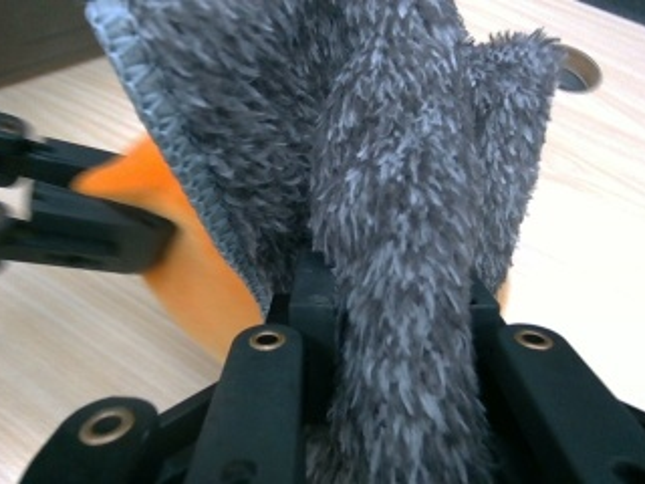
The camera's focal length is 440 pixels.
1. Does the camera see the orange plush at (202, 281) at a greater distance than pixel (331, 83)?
Yes.
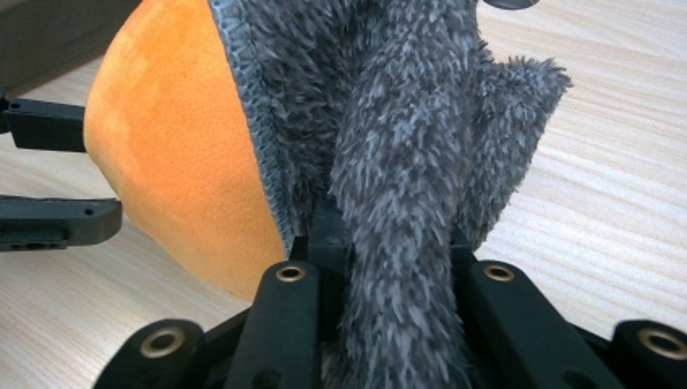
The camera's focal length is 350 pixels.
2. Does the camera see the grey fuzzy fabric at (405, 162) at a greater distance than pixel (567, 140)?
No.
